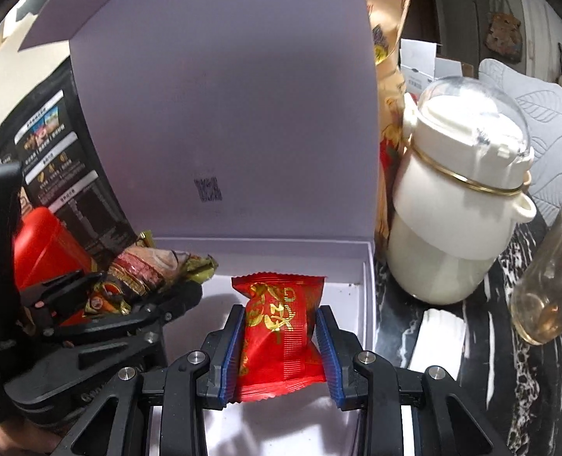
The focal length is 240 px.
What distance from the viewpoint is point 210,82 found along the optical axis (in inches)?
4.45

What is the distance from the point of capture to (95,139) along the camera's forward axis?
0.152m

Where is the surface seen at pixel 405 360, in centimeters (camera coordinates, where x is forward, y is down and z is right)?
(14.1, 9.7, 9.4)

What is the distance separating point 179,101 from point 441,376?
0.605ft

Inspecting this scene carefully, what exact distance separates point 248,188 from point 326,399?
0.156m

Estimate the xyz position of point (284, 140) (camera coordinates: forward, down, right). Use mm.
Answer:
(128, -49, 2)

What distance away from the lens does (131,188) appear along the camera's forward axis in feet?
0.580

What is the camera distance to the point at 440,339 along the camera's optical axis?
0.417ft

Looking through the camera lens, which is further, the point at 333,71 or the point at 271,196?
the point at 271,196

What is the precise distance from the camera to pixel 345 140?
120 millimetres

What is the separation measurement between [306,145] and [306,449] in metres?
0.195

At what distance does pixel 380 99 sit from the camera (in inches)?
4.36

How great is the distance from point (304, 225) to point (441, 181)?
0.093 meters

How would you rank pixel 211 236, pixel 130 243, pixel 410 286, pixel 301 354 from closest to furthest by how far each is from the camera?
pixel 301 354 < pixel 410 286 < pixel 211 236 < pixel 130 243

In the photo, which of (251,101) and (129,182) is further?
(129,182)

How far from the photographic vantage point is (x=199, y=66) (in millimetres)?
107

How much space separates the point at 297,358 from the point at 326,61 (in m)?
0.138

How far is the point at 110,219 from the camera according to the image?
21.7 centimetres

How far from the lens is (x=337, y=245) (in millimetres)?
167

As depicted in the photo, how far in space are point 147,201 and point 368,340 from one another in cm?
19.8

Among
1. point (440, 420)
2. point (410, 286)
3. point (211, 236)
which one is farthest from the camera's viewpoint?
point (211, 236)

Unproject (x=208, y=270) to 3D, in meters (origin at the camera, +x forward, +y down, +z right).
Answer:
(0.161, 0.029, -0.051)

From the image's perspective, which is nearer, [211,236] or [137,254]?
[137,254]
